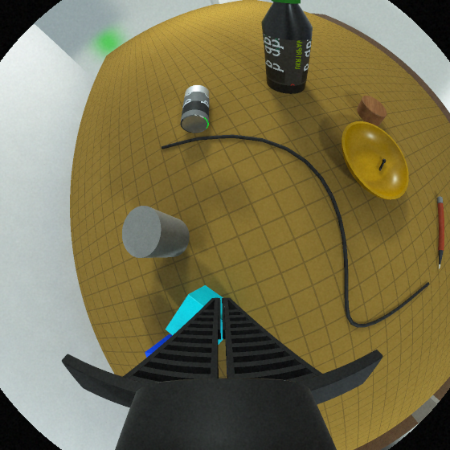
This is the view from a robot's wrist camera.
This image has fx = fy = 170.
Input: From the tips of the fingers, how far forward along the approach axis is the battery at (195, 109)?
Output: That'd be 71 mm.
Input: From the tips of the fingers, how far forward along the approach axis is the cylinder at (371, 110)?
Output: That'd be 33 mm.
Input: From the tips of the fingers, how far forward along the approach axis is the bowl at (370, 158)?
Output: That'd be 37 mm.
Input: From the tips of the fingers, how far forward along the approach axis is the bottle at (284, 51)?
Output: That'd be 28 mm.
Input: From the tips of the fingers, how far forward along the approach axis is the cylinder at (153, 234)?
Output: That'd be 15 mm.
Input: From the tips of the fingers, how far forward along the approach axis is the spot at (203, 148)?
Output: That'd be 90 mm.
